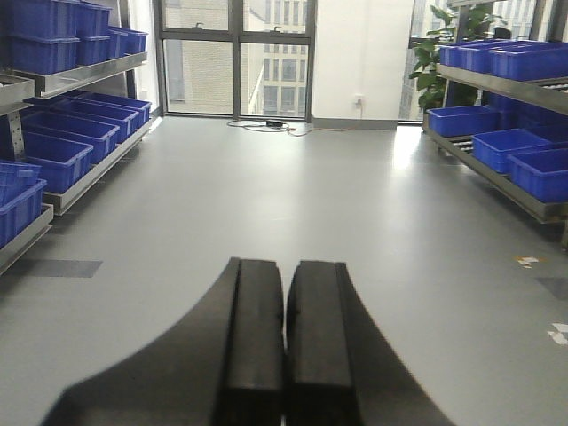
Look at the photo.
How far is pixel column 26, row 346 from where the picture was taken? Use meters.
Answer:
1.431 meters.
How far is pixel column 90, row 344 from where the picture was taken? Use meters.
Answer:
1.435 meters.
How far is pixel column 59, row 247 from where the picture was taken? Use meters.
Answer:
2.021 meters.
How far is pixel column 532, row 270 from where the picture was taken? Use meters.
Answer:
1.960 meters.
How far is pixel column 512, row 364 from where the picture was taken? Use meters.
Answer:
1.409 meters.
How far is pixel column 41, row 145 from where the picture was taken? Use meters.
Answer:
2.312 meters.
